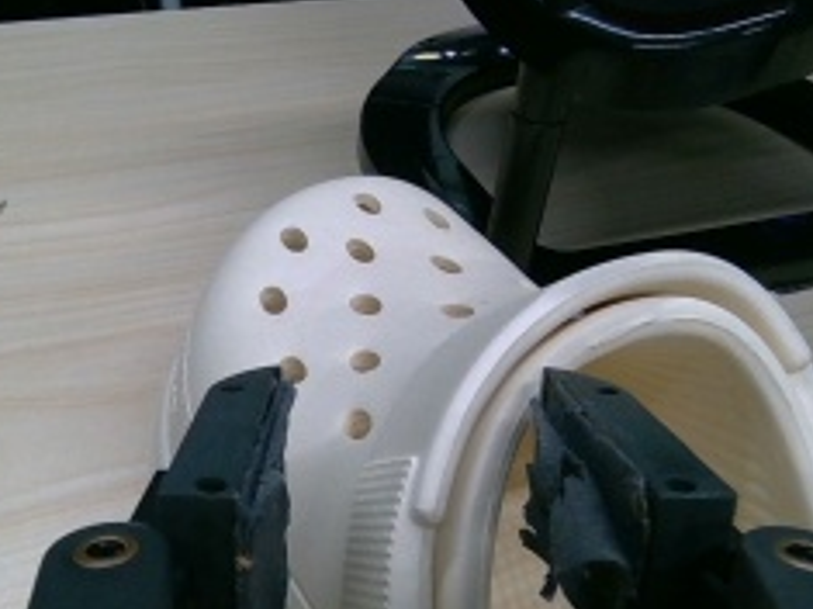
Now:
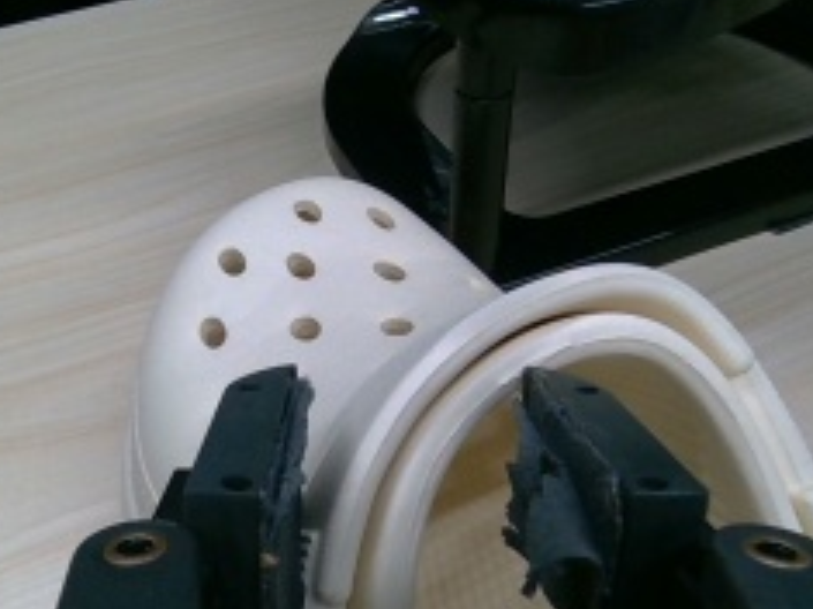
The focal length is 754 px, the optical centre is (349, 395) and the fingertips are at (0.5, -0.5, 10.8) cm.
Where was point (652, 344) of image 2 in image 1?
[722, 329]
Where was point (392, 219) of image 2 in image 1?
[447, 222]
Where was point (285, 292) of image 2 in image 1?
[346, 271]
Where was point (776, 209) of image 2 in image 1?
[782, 271]
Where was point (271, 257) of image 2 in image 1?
[332, 240]
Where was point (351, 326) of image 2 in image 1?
[411, 307]
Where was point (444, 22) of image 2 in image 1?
[504, 50]
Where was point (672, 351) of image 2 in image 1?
[740, 338]
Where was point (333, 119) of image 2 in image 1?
[369, 141]
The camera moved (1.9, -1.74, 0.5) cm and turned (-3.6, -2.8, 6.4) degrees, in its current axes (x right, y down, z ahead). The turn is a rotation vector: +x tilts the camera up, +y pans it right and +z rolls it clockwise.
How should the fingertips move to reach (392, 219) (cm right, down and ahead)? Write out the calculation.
Same point in image 1: (447, 222)
Lens distortion: small
Corrected for the turn = (447, 222) rotated by (3.6, 2.8, -6.4) degrees = (464, 158)
Shift in x = 464 - 392 = 72 px
Pixels from centre = 464 - 349 = 115 px
Depth = (focal length * move right - pixels from centre * move ahead) / shift = (754 * 1.9 - 115 * 0.5) / 72 = (1432.6 - 57.5) / 72 = 1375.1 / 72 = 19.1 cm
Right of the camera = (x - centre x) * depth / focal length = (392 - 349) * 19.1 / 754 = 1.1 cm
Down from the camera = (y - centre y) * depth / focal length = (219 - 395) * 19.1 / 754 = -4.5 cm
Offset = (right, down, depth) - fingertips = (1.1, -4.5, 19.1) - (0.5, -0.5, 10.8) = (0.6, -4.0, 8.3) cm
Between the fingers? no
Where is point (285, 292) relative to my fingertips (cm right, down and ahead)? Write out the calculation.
Same point in image 1: (346, 271)
Lens distortion: small
Corrected for the turn = (346, 271) rotated by (3.6, 2.8, -6.4) degrees = (366, 221)
Shift in x = 366 - 285 = 81 px
Pixels from centre = 366 - 349 = 17 px
Depth = (focal length * move right - pixels from centre * move ahead) / shift = (754 * 1.9 - 17 * 0.5) / 81 = (1432.6 - 8.5) / 81 = 1424.1 / 81 = 17.6 cm
Right of the camera = (x - centre x) * depth / focal length = (285 - 349) * 17.6 / 754 = -1.5 cm
Down from the camera = (y - centre y) * depth / focal length = (292 - 395) * 17.6 / 754 = -2.4 cm
Offset = (right, down, depth) - fingertips = (-1.5, -2.4, 17.6) - (0.5, -0.5, 10.8) = (-2.0, -1.9, 6.8) cm
Between the fingers? no
